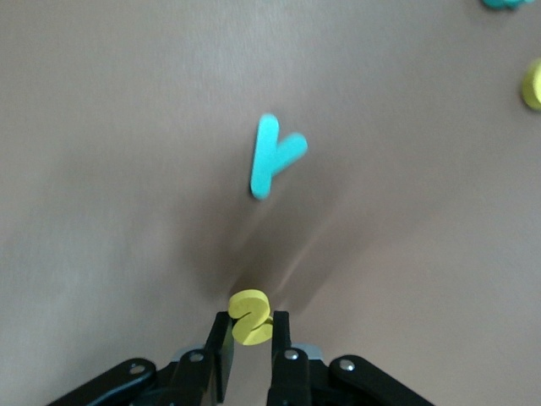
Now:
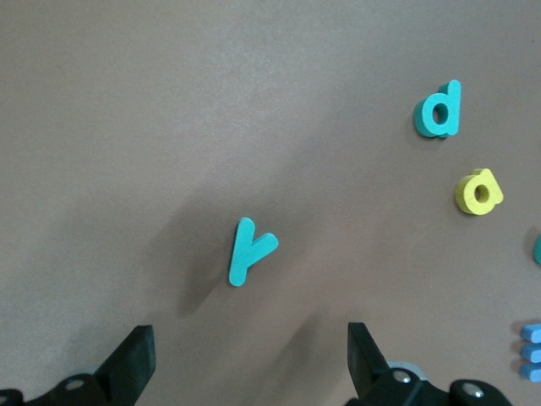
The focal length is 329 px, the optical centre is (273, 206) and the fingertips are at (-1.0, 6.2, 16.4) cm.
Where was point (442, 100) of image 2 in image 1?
out of view
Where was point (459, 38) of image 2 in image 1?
out of view
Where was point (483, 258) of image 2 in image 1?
out of view
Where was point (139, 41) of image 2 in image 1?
out of view
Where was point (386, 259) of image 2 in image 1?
[433, 165]
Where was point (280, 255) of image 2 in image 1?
[310, 162]
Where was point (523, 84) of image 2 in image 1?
out of view
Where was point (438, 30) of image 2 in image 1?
out of view
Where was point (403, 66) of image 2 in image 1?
out of view
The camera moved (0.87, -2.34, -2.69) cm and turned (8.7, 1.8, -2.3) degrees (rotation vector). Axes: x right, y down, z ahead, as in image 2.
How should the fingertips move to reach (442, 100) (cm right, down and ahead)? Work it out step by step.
Match in image 1: out of view, so can't triangulate
Depth by eye ≈ 18.5 cm
Right of the camera ≈ 9.6 cm
Down from the camera ≈ -6.1 cm
Offset = (right, down, depth) - fingertips = (9.6, -6.1, 18.5) - (-1.0, 6.2, 16.4) = (10.6, -12.3, 2.1) cm
If I closed now, would that point be between the fingertips? no
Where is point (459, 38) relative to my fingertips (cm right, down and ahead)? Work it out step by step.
Match in image 1: out of view, so can't triangulate
Depth by eye ≈ 19.3 cm
Right of the camera ≈ 11.1 cm
Down from the camera ≈ -10.0 cm
Offset = (right, down, depth) - fingertips = (11.1, -10.0, 19.3) - (-1.0, 6.2, 16.4) = (12.1, -16.2, 2.9) cm
If I closed now, would that point be between the fingertips? no
